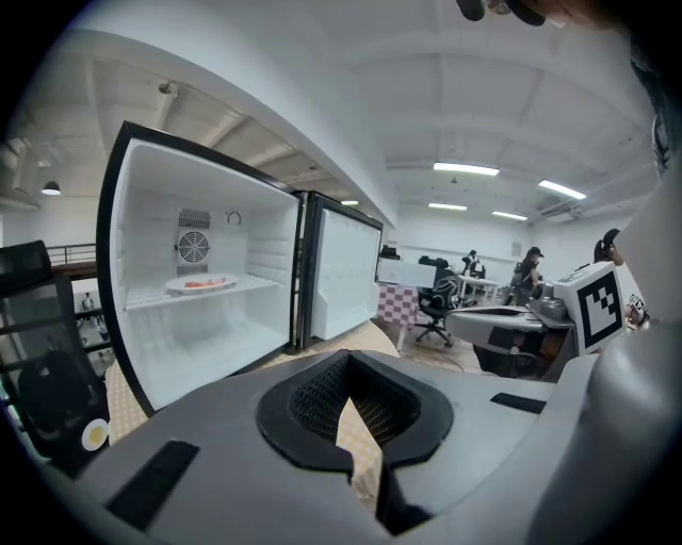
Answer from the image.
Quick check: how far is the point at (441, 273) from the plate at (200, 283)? approx 2495 mm
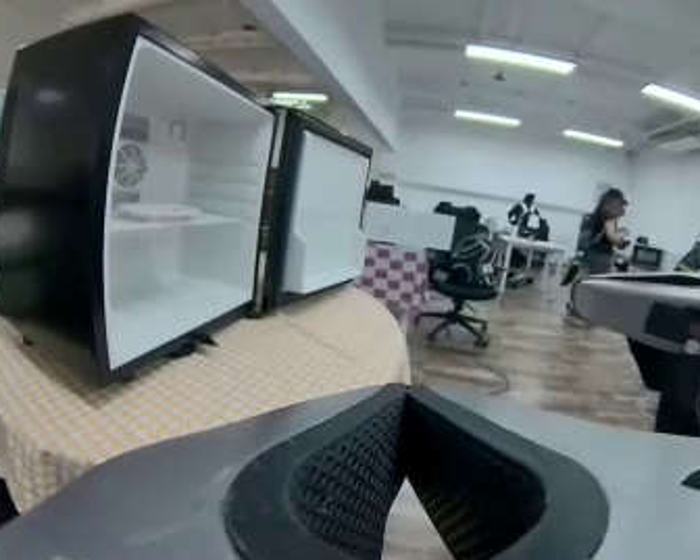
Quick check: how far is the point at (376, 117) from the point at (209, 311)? approx 4438 mm
